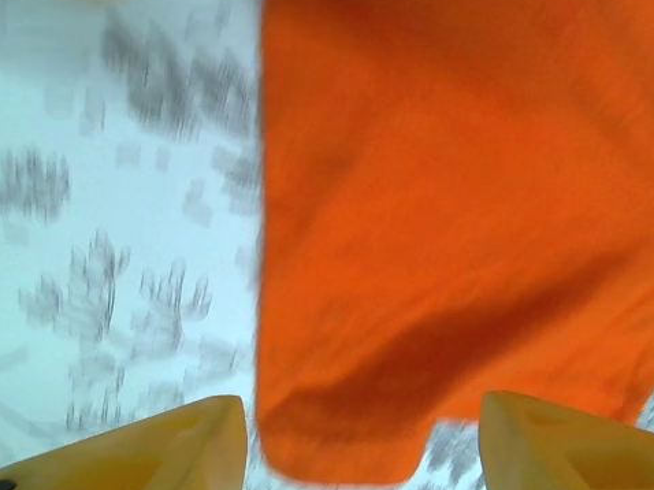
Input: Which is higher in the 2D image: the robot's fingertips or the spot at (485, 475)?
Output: the robot's fingertips
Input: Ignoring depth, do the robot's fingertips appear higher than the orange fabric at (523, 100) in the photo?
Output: no
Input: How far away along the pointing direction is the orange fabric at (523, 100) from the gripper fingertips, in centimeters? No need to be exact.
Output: 9
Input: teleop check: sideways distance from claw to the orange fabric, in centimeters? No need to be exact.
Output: right: 5
